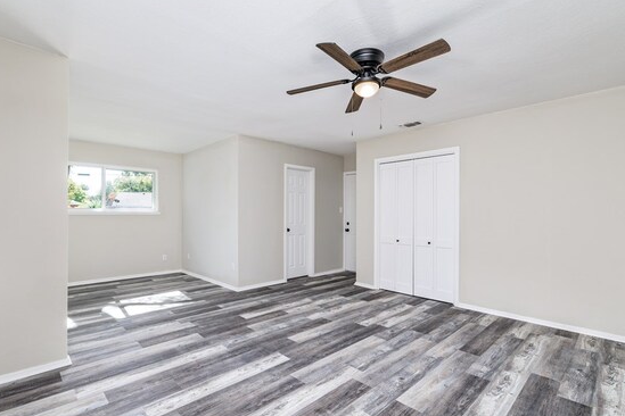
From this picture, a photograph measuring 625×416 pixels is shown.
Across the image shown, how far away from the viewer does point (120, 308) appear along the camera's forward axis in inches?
166

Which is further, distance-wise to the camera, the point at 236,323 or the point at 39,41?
the point at 236,323

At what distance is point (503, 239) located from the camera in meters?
3.88

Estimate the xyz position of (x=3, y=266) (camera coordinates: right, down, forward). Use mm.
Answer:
(-2289, 437, 2400)

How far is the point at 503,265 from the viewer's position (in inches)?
152

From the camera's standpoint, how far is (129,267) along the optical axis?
614 cm

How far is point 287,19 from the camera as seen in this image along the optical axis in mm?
2124

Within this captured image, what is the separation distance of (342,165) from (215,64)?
4.49m

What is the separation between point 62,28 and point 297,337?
316 cm

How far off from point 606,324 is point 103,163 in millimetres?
7512

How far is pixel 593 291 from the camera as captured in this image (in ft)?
10.7

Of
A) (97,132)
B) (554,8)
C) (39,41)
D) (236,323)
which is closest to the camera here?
(554,8)

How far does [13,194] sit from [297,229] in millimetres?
4245

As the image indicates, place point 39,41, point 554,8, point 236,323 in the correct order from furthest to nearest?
point 236,323 → point 39,41 → point 554,8

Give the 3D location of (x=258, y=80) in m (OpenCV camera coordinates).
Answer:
(-0.51, -1.21, 3.08)

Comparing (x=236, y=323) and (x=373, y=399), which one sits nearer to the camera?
(x=373, y=399)

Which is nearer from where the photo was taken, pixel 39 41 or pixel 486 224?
pixel 39 41

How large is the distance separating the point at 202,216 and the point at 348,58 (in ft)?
15.9

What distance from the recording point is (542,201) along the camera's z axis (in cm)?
359

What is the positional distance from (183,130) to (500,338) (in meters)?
4.92

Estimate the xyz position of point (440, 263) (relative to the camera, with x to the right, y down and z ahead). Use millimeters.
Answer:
(1803, 782, 4507)

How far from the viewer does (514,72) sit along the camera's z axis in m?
2.84

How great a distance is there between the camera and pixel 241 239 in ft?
17.2
